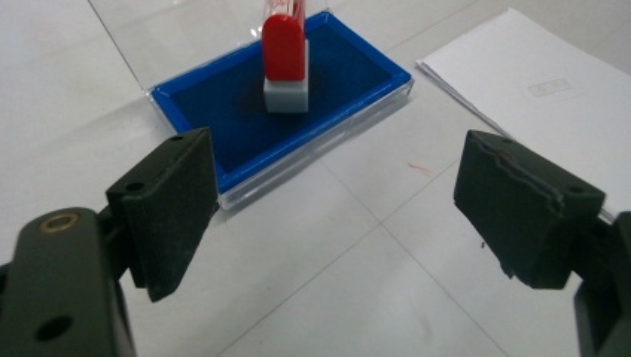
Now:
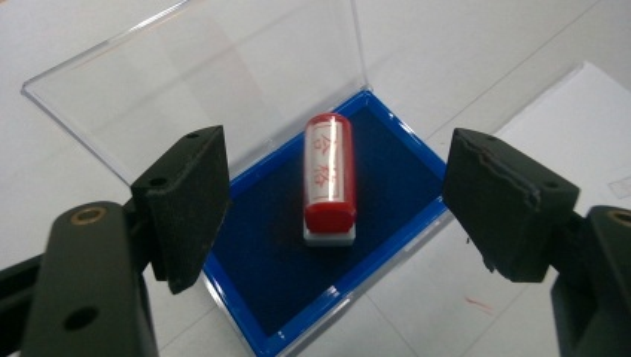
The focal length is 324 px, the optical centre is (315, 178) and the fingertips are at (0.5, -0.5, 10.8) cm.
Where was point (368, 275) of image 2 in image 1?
[319, 134]
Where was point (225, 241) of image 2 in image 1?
[195, 104]
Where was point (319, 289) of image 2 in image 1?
[274, 142]
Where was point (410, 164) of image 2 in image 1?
[362, 61]
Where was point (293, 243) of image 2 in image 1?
[255, 111]
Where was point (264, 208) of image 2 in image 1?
[231, 87]
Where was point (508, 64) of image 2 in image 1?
[448, 10]
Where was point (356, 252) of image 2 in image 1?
[309, 117]
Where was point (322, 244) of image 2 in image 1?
[279, 110]
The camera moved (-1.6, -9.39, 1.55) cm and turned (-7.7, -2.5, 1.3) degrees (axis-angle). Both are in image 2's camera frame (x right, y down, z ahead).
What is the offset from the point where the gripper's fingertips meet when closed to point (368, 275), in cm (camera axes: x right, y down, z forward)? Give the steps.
Same point in image 1: (319, 134)
Lens distortion: small
Without the rotation = (319, 134) rotated by (7.7, 2.5, -1.3) degrees = (332, 88)
Shift in y = 88 - 275 = -187 px
Pixels from centre = 88 - 178 = -90 px
Depth = (focal length · move down - pixels from centre · move ahead) / shift = (324 · (-9.39) - (-90) · 1.55) / (-187) = (-3042.36 - (-139.5)) / (-187) = -2902.86 / (-187) = 15.5 cm
Right of the camera = (x - centre x) · depth / focal length = (368 - 315) · 15.5 / 324 = 2.5 cm
Down from the camera = (y - centre y) · depth / focal length = (275 - 178) · 15.5 / 324 = 4.6 cm
From the fingertips = (right, down, depth) - fingertips = (2.5, 4.6, 15.5) - (0.5, -0.5, 10.8) = (2.0, 5.1, 4.7) cm
Would closing now pinch that exact spot? no
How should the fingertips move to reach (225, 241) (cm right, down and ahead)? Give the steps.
Same point in image 1: (195, 104)
Lens distortion: small
Without the rotation = (195, 104) rotated by (7.7, 2.5, -1.3) degrees = (204, 61)
Shift in y = 61 - 241 = -180 px
Pixels from centre = 61 - 178 = -117 px
Depth = (focal length · move down - pixels from centre · move ahead) / shift = (324 · (-9.39) - (-117) · 1.55) / (-180) = (-3042.36 - (-181.35)) / (-180) = -2861.01 / (-180) = 15.9 cm
Right of the camera = (x - centre x) · depth / focal length = (225 - 315) · 15.9 / 324 = -4.4 cm
Down from the camera = (y - centre y) · depth / focal length = (241 - 178) · 15.9 / 324 = 3.1 cm
From the fingertips = (right, down, depth) - fingertips = (-4.4, 3.1, 15.9) - (0.5, -0.5, 10.8) = (-4.9, 3.6, 5.1) cm
Would closing now pinch that exact spot? no
